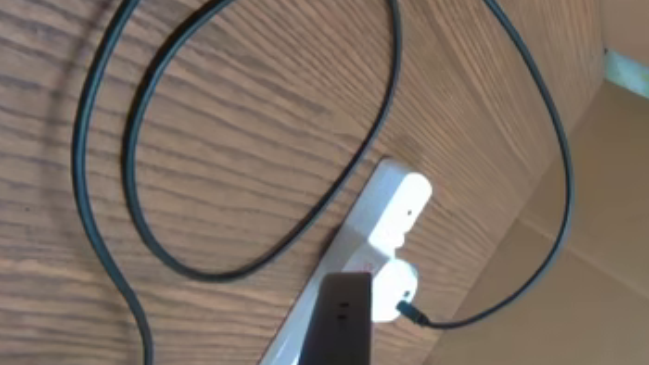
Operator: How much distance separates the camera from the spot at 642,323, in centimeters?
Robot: It's roughly 65.8 centimeters from the lens.
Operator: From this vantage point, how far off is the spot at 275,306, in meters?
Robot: The camera is 0.413 meters from the spot at 275,306.
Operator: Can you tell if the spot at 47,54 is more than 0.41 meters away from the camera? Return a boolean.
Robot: false
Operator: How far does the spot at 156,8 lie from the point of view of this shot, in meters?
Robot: 0.240 meters, roughly.
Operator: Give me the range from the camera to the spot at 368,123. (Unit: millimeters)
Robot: The spot at 368,123 sits about 388 millimeters away.
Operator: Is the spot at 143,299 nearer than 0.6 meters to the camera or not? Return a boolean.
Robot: true
